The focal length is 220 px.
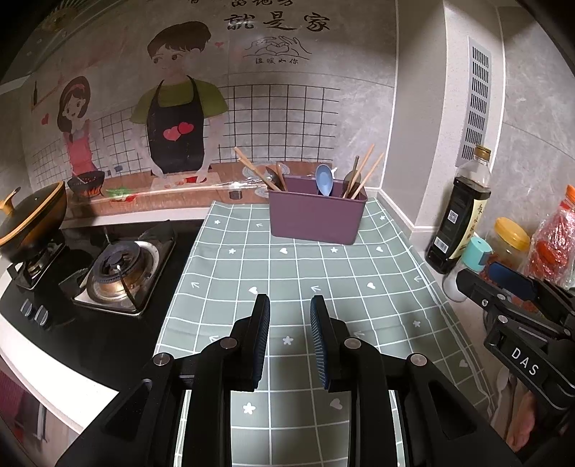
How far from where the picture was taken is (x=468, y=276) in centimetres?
12.4

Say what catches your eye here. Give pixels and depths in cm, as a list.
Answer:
- counter (323, 287): 35.6 cm
- purple utensil holder (316, 219): 42.6 cm

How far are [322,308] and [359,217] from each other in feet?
1.11

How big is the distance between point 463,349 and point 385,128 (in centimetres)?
51.7

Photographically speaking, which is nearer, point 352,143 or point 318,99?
point 318,99

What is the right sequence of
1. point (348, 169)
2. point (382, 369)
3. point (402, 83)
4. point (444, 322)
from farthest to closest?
point (348, 169) → point (402, 83) → point (444, 322) → point (382, 369)

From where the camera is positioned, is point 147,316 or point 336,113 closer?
point 147,316

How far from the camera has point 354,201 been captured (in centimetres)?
38.9

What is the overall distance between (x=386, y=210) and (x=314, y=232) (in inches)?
8.63

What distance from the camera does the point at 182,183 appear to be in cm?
53.4

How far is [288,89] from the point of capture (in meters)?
0.41

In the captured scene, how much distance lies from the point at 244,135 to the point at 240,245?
0.26 m

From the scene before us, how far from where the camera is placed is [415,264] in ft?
1.26

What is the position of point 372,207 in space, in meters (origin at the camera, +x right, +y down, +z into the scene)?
(0.220, -0.092, 0.542)

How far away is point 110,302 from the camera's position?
28.4cm

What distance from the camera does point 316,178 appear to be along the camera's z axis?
0.43 meters

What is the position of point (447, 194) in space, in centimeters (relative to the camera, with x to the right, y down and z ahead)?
(33.4, -10.2, 37.0)

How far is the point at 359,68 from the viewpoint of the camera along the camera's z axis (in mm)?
378
